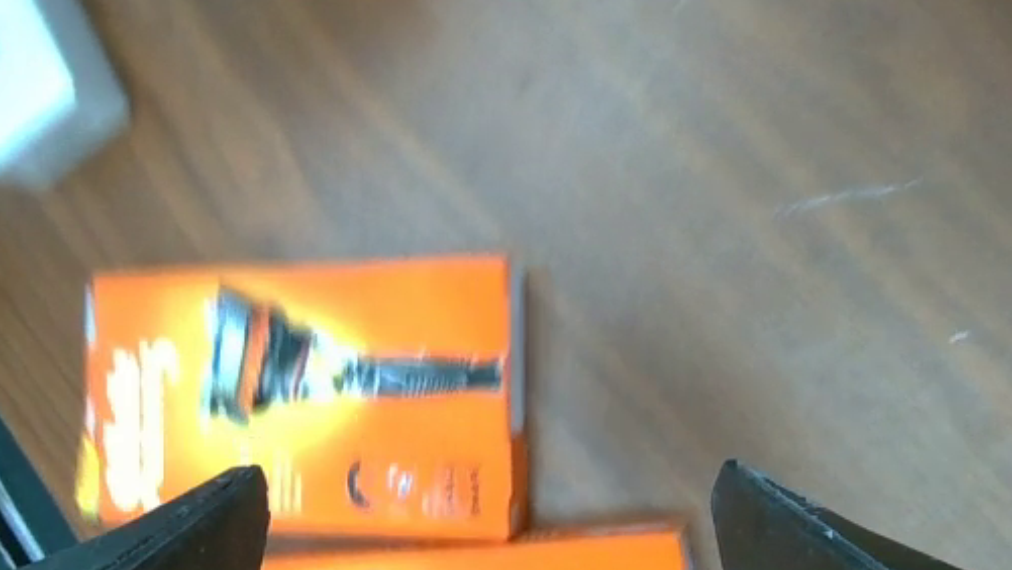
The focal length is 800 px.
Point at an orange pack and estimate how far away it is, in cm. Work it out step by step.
Pixel: (354, 378)
Edges: (300, 265), (300, 532)
Size in the image = 532 - 265 = 267 px
Real size ≈ 10.0 cm
Distance from the camera = focal length · real size / size in the image = 800 · 10.0 / 267 = 30.0 cm
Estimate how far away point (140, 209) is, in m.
0.34
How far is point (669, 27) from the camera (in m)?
0.28
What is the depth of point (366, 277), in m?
0.29
